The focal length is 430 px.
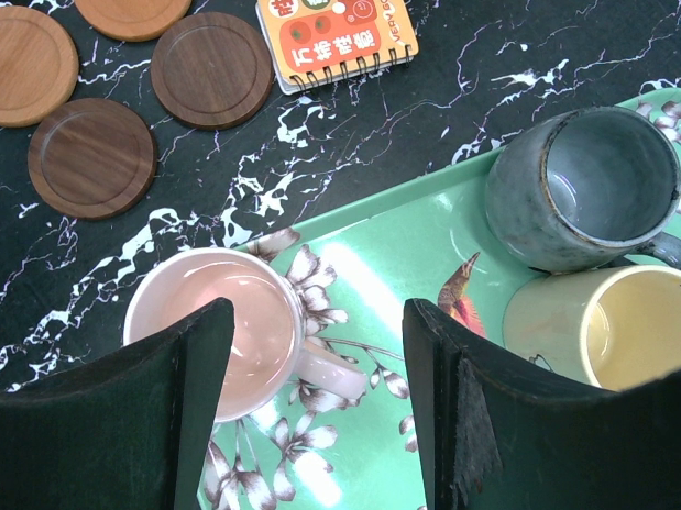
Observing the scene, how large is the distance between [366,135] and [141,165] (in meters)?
0.164

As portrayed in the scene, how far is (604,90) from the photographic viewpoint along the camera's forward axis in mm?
335

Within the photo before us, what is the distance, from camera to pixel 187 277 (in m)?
0.242

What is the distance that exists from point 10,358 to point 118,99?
0.200 m

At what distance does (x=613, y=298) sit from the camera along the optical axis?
0.280 meters

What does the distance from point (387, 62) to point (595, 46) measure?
0.169 metres

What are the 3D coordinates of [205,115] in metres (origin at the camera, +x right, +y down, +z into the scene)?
(-0.098, -0.101, 0.313)

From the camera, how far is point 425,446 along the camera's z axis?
0.383ft

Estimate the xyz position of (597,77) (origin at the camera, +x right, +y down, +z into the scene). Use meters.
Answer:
(0.202, -0.139, 0.336)

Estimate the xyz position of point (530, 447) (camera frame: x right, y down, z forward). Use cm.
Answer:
(2.6, 2.6, 5.8)

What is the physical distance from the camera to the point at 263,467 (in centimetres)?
29.4

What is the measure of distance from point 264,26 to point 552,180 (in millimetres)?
241

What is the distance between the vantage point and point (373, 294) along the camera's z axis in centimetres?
30.8

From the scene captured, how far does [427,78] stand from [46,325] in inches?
13.02

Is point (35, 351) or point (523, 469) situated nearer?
point (523, 469)

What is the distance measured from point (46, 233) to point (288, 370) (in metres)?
0.219

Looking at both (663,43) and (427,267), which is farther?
(663,43)

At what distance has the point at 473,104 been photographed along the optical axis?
0.329m

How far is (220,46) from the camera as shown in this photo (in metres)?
0.319

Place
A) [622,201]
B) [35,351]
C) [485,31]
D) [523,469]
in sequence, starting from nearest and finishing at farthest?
[523,469], [622,201], [35,351], [485,31]

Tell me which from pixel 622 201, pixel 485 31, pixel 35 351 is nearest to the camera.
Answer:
pixel 622 201

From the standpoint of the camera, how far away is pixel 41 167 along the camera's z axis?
305 mm

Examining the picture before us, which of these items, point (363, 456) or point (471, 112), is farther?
point (471, 112)
